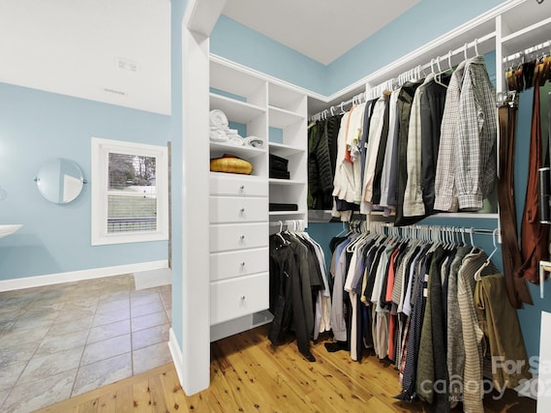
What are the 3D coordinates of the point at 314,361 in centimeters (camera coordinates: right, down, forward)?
(28, 111, 159)

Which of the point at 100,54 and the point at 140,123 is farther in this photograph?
the point at 140,123

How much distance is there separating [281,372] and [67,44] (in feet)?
11.5

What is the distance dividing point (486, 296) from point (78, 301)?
3699mm

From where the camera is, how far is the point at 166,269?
12.7 ft

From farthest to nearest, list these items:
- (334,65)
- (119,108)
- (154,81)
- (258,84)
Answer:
(119,108) → (154,81) → (334,65) → (258,84)

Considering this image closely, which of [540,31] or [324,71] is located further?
[324,71]

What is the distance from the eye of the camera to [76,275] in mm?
3302

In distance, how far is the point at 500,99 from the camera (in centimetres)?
104

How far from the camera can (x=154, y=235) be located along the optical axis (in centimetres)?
393

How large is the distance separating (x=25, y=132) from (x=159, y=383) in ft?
12.1

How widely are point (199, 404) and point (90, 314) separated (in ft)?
5.88

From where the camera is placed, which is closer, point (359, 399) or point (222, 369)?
point (359, 399)

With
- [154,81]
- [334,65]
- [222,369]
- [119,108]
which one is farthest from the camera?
[119,108]

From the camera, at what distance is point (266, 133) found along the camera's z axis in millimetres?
1797

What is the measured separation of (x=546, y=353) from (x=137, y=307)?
121 inches

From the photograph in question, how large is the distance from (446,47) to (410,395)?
210 centimetres

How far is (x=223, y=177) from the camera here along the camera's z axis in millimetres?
1520

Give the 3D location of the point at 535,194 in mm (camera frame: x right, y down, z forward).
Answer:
(1136, -51, 939)

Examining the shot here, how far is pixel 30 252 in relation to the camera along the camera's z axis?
121 inches

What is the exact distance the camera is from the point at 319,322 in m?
1.82

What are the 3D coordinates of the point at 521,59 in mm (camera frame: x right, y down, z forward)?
(1223, -731, 1069)

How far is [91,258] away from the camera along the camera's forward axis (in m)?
3.42
